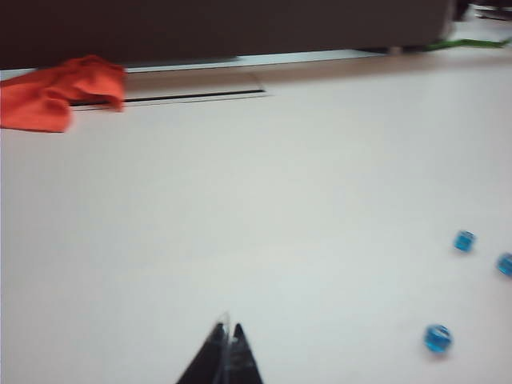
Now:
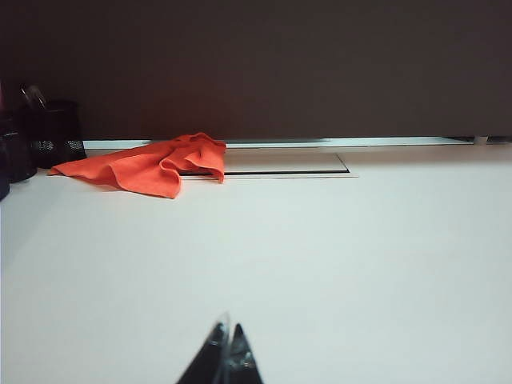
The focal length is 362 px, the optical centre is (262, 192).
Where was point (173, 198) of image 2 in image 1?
[62, 131]
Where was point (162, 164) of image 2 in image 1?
[45, 94]
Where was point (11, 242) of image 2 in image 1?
out of view
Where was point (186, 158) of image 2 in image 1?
[75, 85]
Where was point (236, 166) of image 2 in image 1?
[138, 92]
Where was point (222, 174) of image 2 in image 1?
[121, 102]
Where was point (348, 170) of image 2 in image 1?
[264, 90]
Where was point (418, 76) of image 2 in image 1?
out of view
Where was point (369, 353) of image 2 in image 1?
[275, 266]
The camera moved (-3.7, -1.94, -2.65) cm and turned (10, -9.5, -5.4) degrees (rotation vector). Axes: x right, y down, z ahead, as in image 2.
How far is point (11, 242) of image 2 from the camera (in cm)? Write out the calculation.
Match in image 1: out of view, so can't triangulate
Depth by eye ≈ 42.1 cm
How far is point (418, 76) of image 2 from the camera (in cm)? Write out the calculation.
Match in image 1: out of view, so can't triangulate
Depth by eye ≈ 67.3 cm
